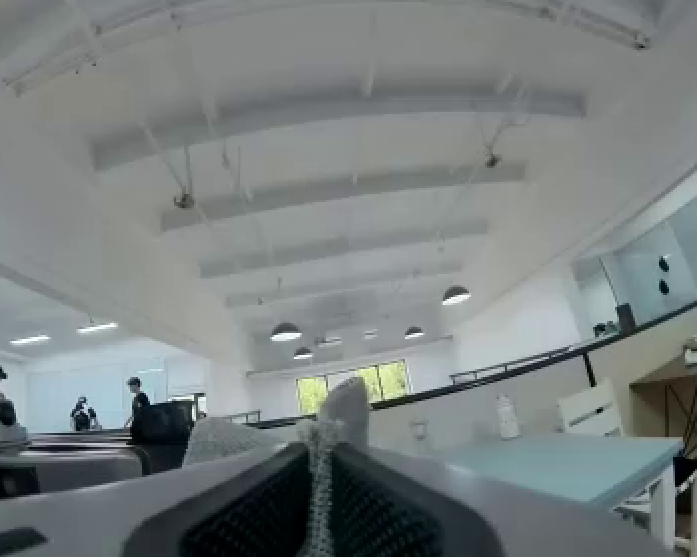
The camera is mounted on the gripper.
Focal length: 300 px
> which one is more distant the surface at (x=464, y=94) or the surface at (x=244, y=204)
The surface at (x=244, y=204).
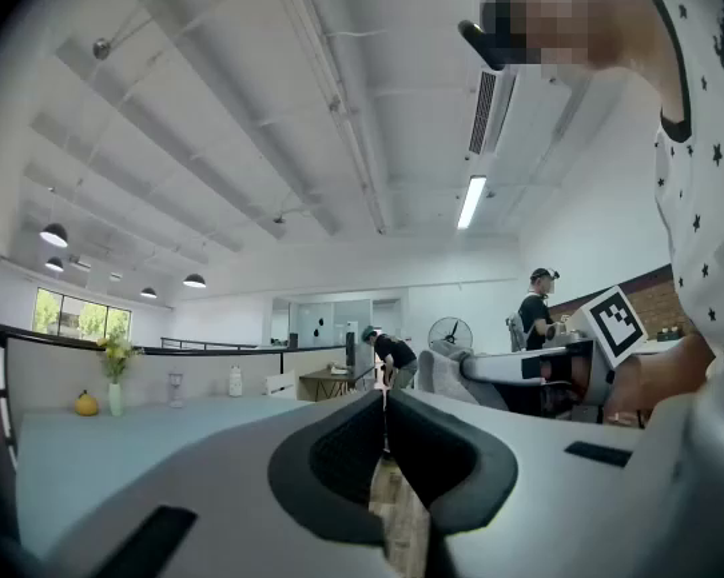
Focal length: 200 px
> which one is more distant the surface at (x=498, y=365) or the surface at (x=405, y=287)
The surface at (x=405, y=287).
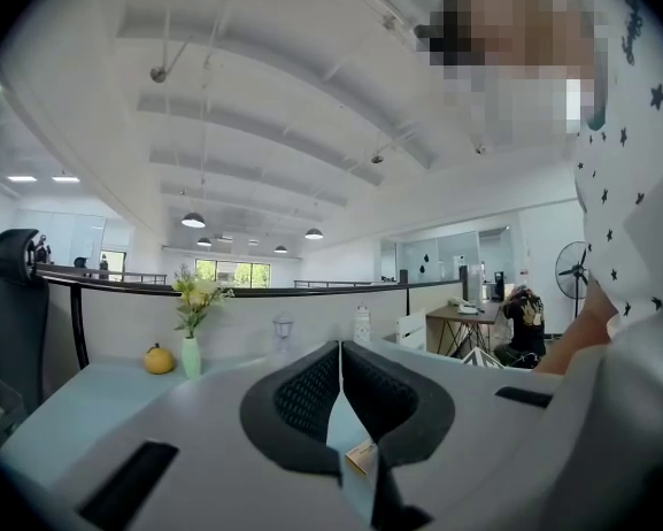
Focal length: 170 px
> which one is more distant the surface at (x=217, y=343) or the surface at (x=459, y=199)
The surface at (x=459, y=199).
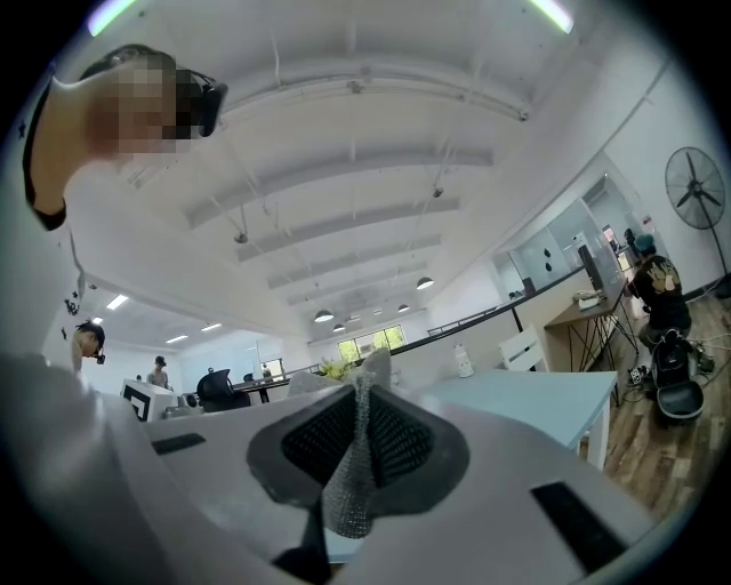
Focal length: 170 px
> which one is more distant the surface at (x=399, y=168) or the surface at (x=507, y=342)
The surface at (x=399, y=168).
